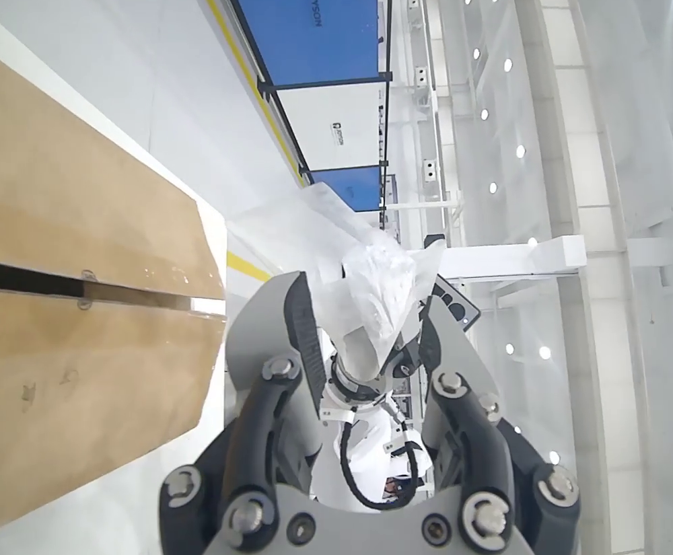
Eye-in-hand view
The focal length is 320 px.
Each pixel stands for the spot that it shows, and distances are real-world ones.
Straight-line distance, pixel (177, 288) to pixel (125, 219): 6 centimeters.
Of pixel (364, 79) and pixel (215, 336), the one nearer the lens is pixel (215, 336).
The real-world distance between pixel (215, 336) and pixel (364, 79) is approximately 299 centimeters.
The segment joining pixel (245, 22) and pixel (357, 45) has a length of 78 centimeters.
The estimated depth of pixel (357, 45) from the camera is 244 centimeters.
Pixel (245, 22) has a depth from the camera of 232 centimeters.
